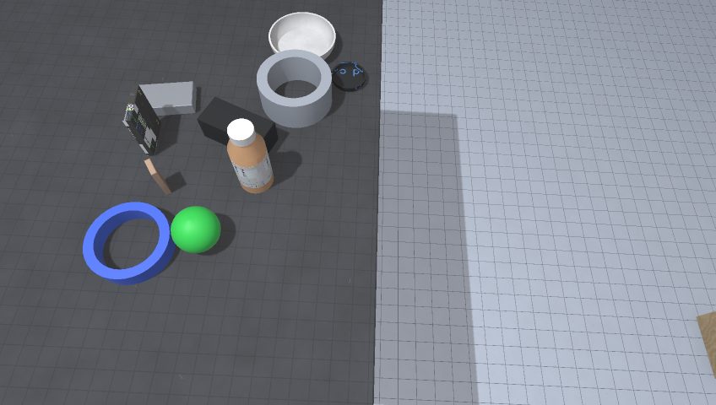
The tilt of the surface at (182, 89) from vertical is 90 deg.
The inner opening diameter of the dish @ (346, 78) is 5 cm.
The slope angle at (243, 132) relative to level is 0 deg.
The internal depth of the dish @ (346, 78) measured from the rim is 1 cm.
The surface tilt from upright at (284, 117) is 0 deg.
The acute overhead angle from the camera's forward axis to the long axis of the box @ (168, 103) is 78 deg.
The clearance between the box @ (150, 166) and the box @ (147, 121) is 4 cm.
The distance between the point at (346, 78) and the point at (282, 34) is 14 cm.
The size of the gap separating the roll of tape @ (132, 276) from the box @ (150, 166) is 3 cm.
